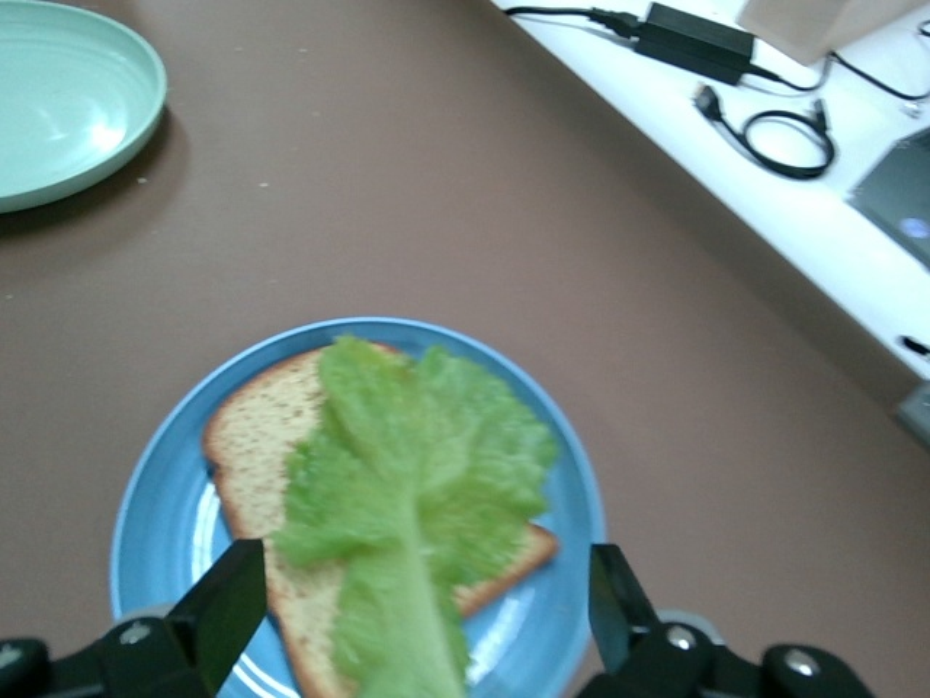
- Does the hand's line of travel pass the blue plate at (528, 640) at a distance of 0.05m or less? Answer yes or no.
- no
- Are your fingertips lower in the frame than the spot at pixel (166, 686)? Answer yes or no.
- No.
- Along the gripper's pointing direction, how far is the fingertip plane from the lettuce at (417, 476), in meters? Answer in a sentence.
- Projected onto the approach axis, the distance from the fingertips to the lettuce at (417, 476) comes to 0.062m.
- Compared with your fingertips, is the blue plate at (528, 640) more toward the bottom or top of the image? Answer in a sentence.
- The blue plate at (528, 640) is closer to the bottom edge than the fingertips.
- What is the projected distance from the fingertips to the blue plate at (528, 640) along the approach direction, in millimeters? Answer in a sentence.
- The along-axis distance from the fingertips to the blue plate at (528, 640) works out to 61mm.
